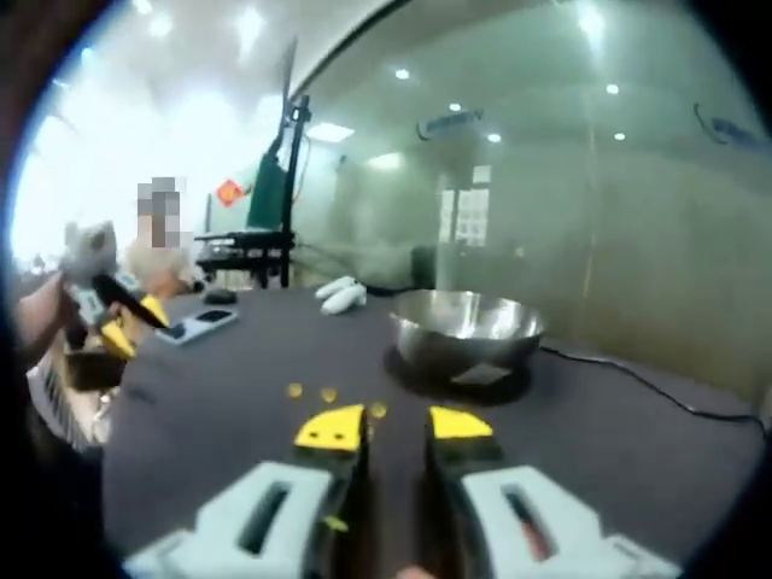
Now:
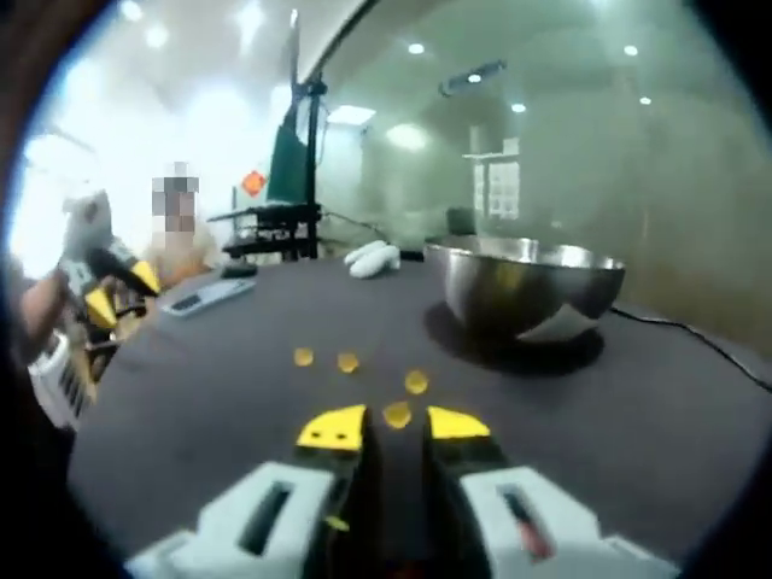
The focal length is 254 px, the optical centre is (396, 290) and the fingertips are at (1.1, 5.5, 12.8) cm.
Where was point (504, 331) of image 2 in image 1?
[441, 376]
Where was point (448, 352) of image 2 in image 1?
[402, 386]
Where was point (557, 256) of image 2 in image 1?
[495, 314]
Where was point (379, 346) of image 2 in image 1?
[348, 380]
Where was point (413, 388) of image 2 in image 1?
[375, 413]
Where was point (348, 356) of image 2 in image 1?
[329, 389]
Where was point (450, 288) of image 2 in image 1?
[402, 344]
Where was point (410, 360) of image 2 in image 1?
[373, 392]
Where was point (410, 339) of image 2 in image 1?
[373, 374]
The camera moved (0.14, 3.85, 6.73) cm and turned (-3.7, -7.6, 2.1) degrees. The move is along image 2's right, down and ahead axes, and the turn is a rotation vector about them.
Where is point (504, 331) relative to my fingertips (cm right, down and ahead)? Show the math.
Match in image 1: (441, 376)
Lens distortion: too large to triangulate
Estimated depth ≈ 17.2 cm
Right of the camera ≈ 7.9 cm
Down from the camera ≈ 2.9 cm
Offset = (right, down, depth) - fingertips = (7.9, 2.9, 17.2) - (1.1, 5.5, 12.8) = (6.8, -2.6, 4.4) cm
Would the fingertips close on that exact spot? no
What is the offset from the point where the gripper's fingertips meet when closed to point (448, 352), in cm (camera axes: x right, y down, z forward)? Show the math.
Match in image 1: (402, 386)
Lens distortion: too large to triangulate
Estimated depth ≈ 21.1 cm
Right of the camera ≈ 4.4 cm
Down from the camera ≈ 5.3 cm
Offset = (right, down, depth) - fingertips = (4.4, 5.3, 21.1) - (1.1, 5.5, 12.8) = (3.3, -0.2, 8.3) cm
Would the fingertips close on that exact spot? no
